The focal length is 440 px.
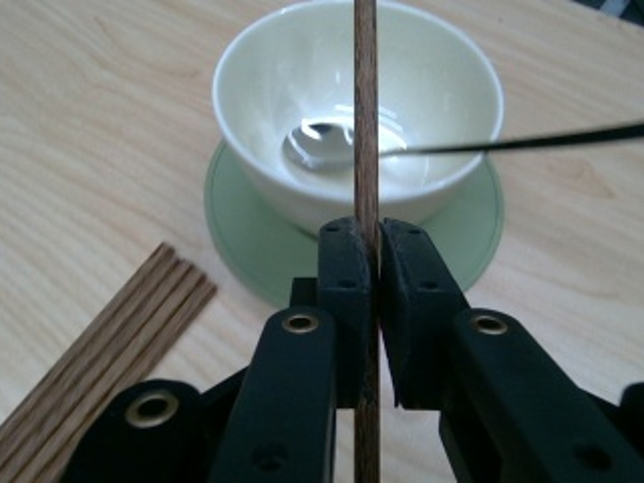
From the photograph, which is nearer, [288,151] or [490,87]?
[490,87]

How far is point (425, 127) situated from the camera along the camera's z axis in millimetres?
230

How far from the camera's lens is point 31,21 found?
1.017 ft

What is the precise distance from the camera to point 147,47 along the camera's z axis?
0.979 feet

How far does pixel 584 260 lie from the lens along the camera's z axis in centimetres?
22.1

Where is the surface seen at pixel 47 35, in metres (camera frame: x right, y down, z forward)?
(-0.188, -0.142, 0.303)

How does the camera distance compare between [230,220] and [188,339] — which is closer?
[188,339]

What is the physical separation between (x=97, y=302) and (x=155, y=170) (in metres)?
0.080

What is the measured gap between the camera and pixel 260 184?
0.558 feet

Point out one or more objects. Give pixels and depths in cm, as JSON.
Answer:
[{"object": "single wooden chopstick", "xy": [367, 121], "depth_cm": 11.3}, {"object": "green saucer", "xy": [250, 242], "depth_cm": 21.9}, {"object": "cream bowl", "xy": [258, 81], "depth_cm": 21.1}, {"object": "spoon", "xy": [562, 137], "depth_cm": 14.1}]

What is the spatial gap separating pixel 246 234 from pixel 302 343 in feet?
0.520

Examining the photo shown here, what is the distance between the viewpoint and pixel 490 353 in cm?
6.4

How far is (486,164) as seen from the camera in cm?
24.8

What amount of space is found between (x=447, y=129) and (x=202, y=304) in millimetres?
146

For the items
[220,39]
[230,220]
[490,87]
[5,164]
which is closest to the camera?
[490,87]

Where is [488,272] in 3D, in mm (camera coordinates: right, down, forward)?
(83, 16, 217)

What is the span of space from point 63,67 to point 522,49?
1.026ft

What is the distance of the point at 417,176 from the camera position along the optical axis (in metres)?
0.231
